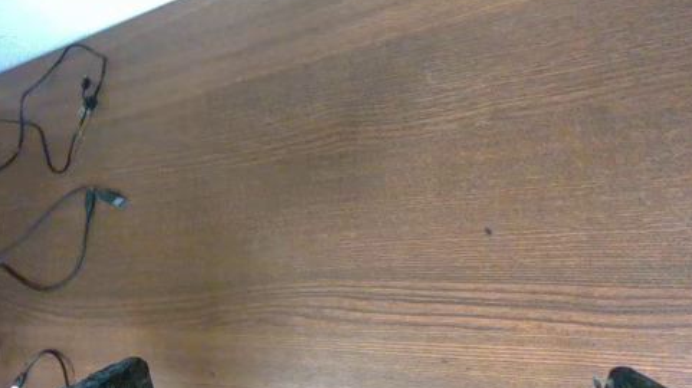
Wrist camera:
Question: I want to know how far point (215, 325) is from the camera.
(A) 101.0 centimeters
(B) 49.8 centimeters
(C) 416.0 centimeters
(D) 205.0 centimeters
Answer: B

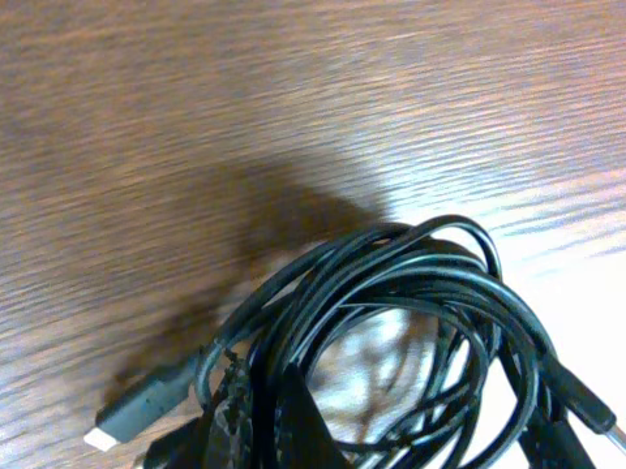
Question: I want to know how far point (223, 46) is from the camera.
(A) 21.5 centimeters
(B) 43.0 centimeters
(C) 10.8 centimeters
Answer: C

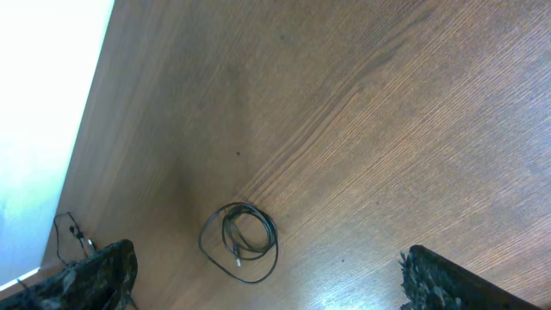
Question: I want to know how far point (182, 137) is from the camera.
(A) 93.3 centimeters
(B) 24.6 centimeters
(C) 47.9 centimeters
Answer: C

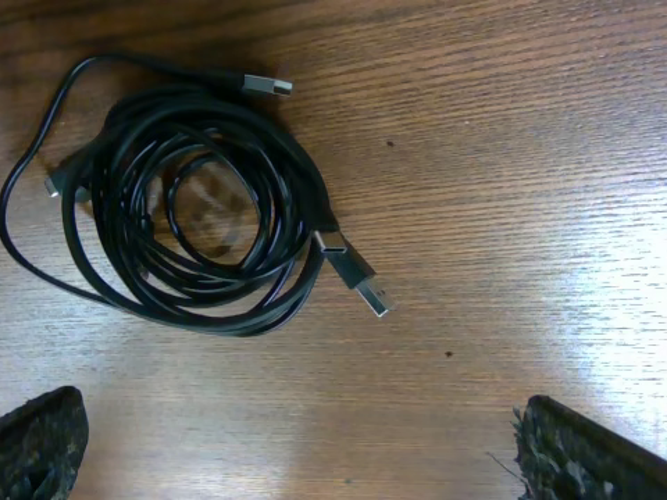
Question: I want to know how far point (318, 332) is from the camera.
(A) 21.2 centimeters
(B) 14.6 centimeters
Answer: A

